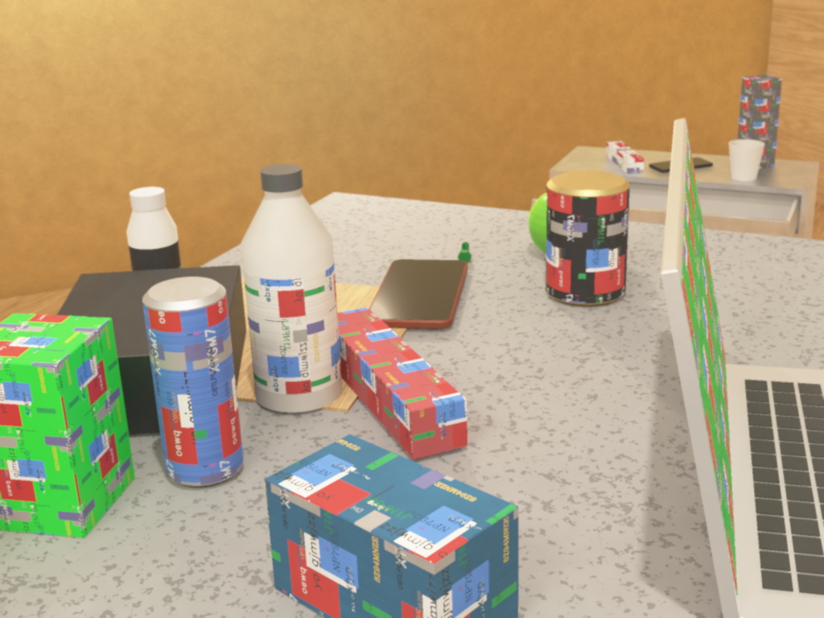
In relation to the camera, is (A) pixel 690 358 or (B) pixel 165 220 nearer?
(A) pixel 690 358

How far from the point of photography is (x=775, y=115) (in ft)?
9.05

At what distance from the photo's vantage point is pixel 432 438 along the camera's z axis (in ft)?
2.52

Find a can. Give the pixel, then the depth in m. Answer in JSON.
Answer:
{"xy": [587, 237], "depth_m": 0.994}

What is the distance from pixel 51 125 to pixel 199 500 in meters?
3.12

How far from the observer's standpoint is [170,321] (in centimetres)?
70.2

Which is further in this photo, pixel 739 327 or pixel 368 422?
pixel 739 327

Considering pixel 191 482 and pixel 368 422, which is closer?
pixel 191 482

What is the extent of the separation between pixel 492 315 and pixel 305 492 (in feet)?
1.45

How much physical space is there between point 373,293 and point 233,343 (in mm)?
217

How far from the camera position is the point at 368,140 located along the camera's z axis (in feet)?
13.17

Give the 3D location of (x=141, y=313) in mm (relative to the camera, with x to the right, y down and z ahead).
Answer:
(-210, 3, 870)

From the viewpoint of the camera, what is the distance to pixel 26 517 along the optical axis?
2.303ft

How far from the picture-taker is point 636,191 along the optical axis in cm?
283.6

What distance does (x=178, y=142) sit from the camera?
376.7 cm

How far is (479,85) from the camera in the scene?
4102mm

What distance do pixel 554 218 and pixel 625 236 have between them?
0.219ft

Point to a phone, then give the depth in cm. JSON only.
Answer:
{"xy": [420, 293], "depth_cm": 103.9}

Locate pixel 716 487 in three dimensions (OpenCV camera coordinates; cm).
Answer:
(15.2, 8.9, 56.1)
